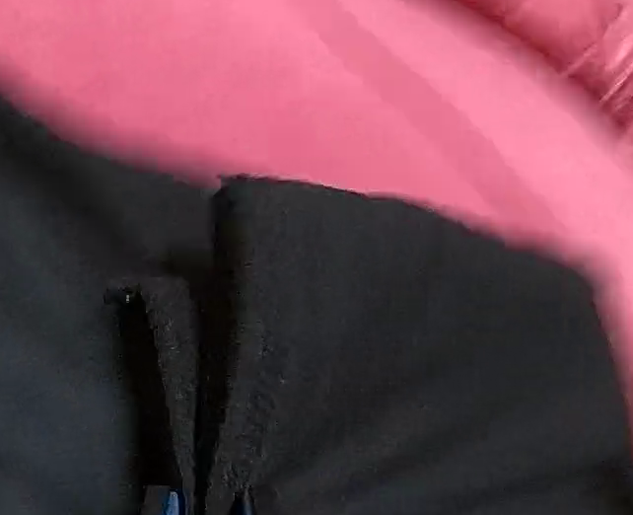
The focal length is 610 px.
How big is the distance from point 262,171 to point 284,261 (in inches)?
3.90

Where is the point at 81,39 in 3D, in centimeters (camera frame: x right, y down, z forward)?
(-10.3, -10.3, 25.2)

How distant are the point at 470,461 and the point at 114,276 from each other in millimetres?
116

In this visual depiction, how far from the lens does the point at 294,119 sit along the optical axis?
29.8 cm

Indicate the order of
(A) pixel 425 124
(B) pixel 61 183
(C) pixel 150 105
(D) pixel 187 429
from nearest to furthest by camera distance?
(D) pixel 187 429 → (B) pixel 61 183 → (C) pixel 150 105 → (A) pixel 425 124

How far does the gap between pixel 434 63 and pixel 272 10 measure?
17.6 centimetres

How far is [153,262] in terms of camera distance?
0.521 ft

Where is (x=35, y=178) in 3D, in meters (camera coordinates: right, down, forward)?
(-0.077, -0.024, 0.155)

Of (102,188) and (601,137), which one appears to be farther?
(601,137)

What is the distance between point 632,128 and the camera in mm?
880

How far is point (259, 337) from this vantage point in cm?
14.3

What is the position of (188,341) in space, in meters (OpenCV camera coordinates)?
(-0.030, 0.020, 0.140)

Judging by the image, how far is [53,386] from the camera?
12.1 cm

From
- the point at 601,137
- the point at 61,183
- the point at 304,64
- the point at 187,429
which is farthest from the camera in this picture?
the point at 601,137

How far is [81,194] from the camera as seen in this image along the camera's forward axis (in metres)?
0.159

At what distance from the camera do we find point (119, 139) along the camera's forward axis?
0.219m

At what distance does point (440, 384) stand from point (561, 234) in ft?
0.914

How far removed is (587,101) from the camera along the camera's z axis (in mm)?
887

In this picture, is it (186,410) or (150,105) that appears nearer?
(186,410)

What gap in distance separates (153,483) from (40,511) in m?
0.026

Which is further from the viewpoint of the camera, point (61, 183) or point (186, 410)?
point (61, 183)

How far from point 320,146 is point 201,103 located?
0.205 ft

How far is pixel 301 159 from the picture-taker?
0.907 feet
